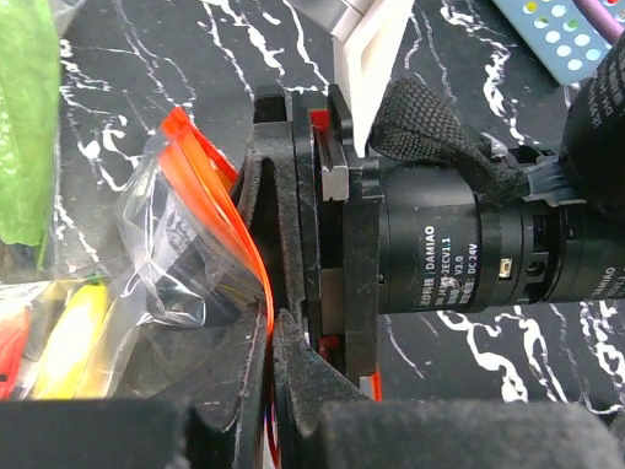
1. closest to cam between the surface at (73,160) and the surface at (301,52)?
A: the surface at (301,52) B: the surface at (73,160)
B: the surface at (73,160)
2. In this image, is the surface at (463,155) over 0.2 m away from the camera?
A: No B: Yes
A: No
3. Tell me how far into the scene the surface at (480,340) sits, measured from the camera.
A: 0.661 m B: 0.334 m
B: 0.334 m
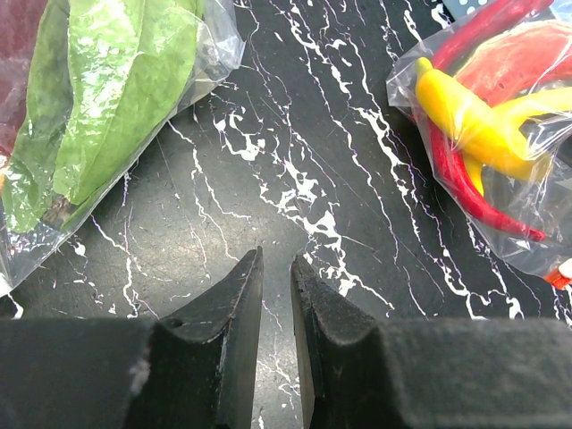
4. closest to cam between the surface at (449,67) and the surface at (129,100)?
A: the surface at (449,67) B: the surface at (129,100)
B: the surface at (129,100)
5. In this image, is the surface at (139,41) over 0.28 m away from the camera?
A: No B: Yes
A: No
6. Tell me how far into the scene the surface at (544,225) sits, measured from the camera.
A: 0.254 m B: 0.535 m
A: 0.254 m
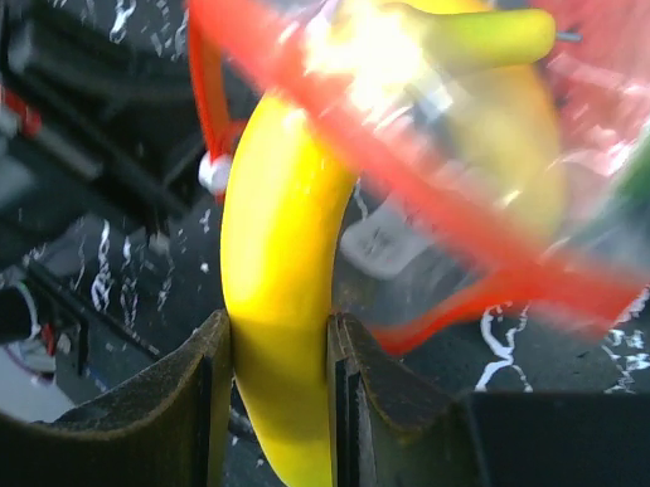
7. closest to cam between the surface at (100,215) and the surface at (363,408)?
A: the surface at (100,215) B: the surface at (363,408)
B: the surface at (363,408)
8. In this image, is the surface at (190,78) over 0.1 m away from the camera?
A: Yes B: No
A: Yes
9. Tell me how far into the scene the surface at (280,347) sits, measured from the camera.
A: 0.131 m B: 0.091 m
A: 0.131 m
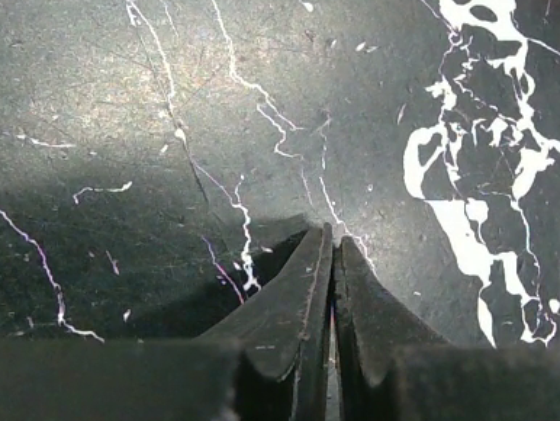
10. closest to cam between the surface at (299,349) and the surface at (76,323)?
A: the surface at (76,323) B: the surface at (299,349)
B: the surface at (299,349)
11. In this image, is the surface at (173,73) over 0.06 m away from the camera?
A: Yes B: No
A: Yes
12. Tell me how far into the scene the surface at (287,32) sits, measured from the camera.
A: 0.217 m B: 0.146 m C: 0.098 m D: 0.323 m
B: 0.146 m
